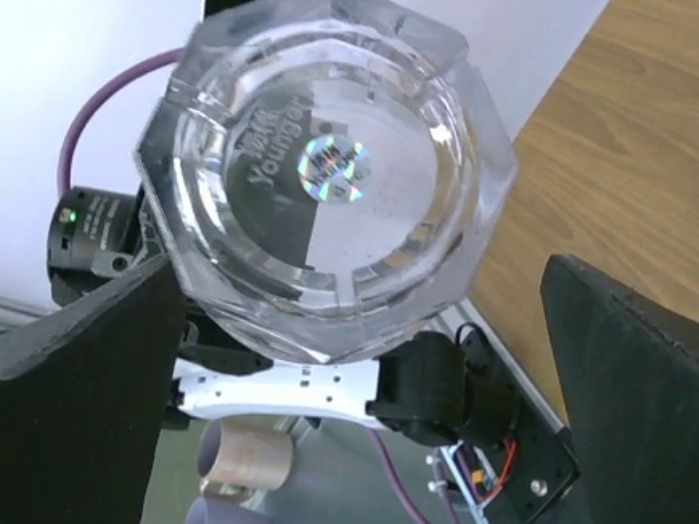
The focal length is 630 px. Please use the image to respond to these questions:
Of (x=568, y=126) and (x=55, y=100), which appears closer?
(x=55, y=100)

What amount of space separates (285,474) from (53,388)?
844mm

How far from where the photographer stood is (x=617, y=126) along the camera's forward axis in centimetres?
67.4

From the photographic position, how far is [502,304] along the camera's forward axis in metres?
0.72

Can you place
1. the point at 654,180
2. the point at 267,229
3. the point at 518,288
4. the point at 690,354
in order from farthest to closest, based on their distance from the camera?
the point at 518,288
the point at 654,180
the point at 267,229
the point at 690,354

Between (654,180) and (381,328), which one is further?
(654,180)

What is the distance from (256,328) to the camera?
0.12 meters

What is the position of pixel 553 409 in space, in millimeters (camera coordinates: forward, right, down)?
(585, 192, 139)

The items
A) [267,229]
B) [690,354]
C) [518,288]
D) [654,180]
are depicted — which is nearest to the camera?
[690,354]

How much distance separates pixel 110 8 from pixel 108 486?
58.7cm

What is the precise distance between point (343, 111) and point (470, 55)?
2.059ft

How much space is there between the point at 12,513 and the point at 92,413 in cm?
2.2

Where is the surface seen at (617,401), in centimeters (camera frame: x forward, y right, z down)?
(10.8, 4.7, 2.4)

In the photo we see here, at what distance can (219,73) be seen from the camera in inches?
4.67

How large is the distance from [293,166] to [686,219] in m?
0.53

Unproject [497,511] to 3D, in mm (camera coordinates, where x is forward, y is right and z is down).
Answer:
(562, 134, 226)

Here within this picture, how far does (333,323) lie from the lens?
0.393 feet

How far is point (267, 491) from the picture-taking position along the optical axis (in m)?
0.91

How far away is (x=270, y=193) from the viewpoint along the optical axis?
0.385 ft

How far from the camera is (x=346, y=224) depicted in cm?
11.9

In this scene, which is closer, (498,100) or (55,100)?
(55,100)

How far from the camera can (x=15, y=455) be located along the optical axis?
8.2cm

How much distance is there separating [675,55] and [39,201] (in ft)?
2.28
